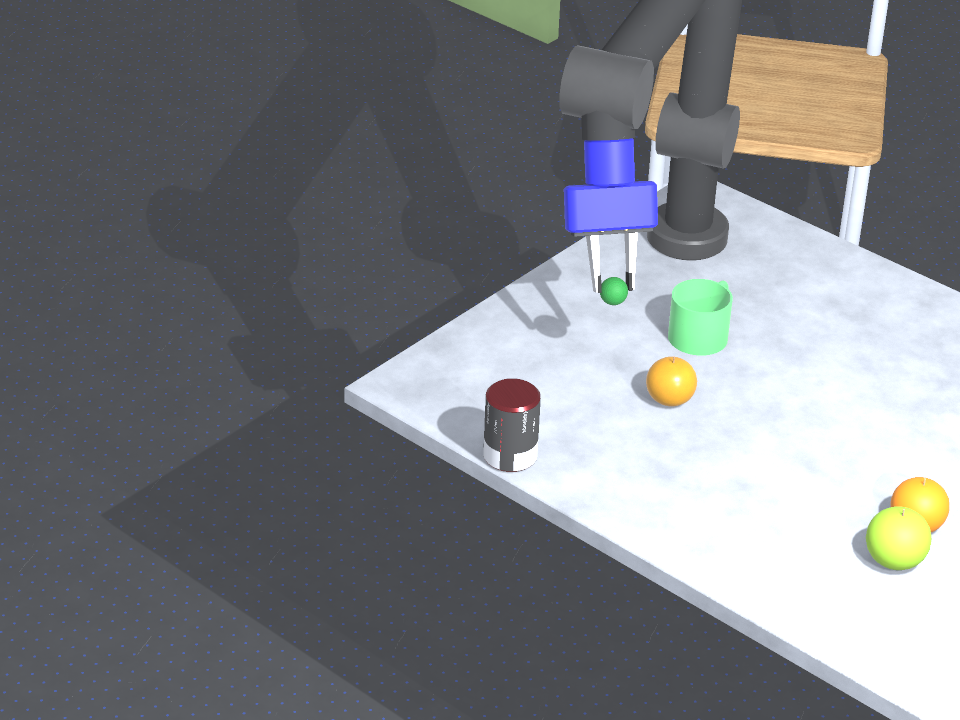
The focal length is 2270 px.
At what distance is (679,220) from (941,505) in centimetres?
73.7

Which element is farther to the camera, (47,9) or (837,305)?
(47,9)

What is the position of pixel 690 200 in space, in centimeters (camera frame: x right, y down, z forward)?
(32.3, -24.4, 348.6)

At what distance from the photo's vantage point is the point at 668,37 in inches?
124.56

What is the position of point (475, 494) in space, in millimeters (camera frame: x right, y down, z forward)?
(-8, 241, 4074)

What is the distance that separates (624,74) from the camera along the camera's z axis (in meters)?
3.074

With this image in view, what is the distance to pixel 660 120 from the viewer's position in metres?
3.421

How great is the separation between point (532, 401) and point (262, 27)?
263.7 centimetres

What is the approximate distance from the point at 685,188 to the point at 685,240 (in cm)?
8.3

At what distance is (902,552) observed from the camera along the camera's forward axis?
290.6cm

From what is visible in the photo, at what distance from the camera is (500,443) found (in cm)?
306.1

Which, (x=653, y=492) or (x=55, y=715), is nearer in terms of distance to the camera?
(x=653, y=492)

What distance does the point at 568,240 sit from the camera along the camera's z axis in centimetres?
475.1

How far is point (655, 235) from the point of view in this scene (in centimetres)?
352.6

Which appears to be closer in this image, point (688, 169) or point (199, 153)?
point (688, 169)

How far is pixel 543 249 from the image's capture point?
4721 millimetres

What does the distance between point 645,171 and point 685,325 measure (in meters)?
1.723
